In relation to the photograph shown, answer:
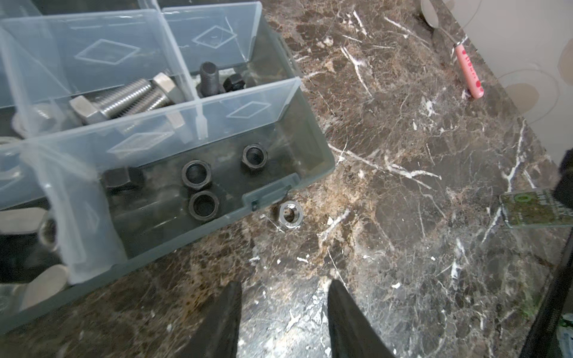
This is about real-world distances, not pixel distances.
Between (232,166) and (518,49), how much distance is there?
559mm

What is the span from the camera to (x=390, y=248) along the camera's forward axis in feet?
0.656

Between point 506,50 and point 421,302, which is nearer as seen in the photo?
point 421,302

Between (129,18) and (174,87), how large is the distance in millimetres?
41

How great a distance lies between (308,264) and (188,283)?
93 millimetres

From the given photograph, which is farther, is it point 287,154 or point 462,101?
point 462,101

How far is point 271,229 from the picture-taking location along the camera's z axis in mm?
169

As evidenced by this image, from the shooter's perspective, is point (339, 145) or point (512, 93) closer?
point (339, 145)

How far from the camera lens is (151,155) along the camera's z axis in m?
0.142

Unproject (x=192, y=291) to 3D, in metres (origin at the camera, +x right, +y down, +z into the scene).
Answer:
(-0.064, 0.074, 0.141)

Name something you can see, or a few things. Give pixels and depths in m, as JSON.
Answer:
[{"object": "table", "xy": [403, 186], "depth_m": 0.226}, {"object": "black screw", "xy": [208, 77], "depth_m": 0.149}]

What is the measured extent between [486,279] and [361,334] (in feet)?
0.891

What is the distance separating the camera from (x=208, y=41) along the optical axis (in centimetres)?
16.0

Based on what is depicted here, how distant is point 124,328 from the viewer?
12.6 centimetres

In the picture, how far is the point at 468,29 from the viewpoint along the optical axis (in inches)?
16.22

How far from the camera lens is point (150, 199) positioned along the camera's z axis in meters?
0.146

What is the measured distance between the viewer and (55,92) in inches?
5.39

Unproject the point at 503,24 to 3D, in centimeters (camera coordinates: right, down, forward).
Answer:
(40.7, -26.8, 37.4)
